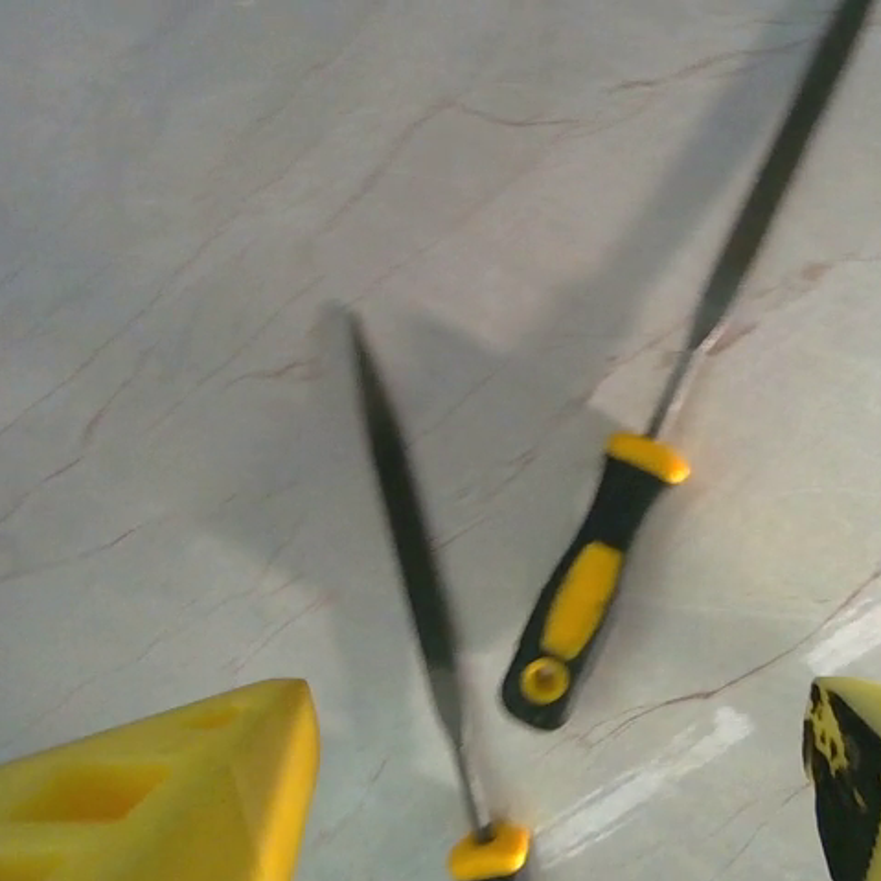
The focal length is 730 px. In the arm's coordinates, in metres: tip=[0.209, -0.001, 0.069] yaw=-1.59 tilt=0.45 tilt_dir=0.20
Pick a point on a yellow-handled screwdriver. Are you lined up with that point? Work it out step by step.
Yellow-handled screwdriver: at (585, 598)
Going straight down, the gripper lands at: (580, 623)
Offset right in the image: about 0.001 m
Offset up in the image: about 0.004 m
Image right, in the arm's axes = (cos(yaw), sin(yaw)) = (cos(-1.59), sin(-1.59)) = (-0.019, -1.000)
Image up, in the arm's axes = (-sin(yaw), cos(yaw)) = (1.000, -0.019)
Move = offset right * image right + offset up * image up = 0.001 * (-0.019, -1.000) + 0.004 * (1.000, -0.019) = (0.004, -0.001) m
Goal = tip + move = (0.209, -0.001) + (0.004, -0.001) = (0.213, -0.002) m
Distance to move = sqrt(0.004^2 + (-0.001)^2) = 0.004 m
Lined up (within 0.02 m)? 0.004 < 0.02, so yes
